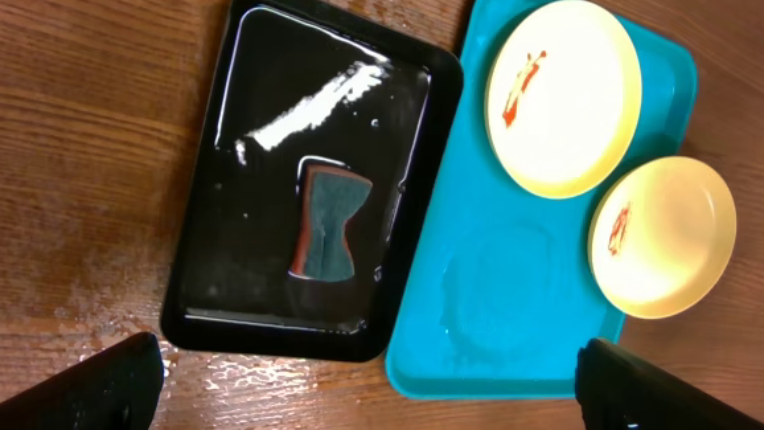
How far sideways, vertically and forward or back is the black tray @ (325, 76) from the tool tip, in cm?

left by 3.6 cm / up by 1.3 cm / forward by 28.7 cm

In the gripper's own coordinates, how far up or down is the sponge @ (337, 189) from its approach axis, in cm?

down by 7.9 cm

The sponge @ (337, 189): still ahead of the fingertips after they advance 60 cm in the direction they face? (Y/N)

N

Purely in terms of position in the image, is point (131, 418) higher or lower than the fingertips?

lower

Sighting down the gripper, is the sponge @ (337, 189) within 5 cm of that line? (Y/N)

N

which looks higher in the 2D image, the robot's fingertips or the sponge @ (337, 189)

the sponge @ (337, 189)

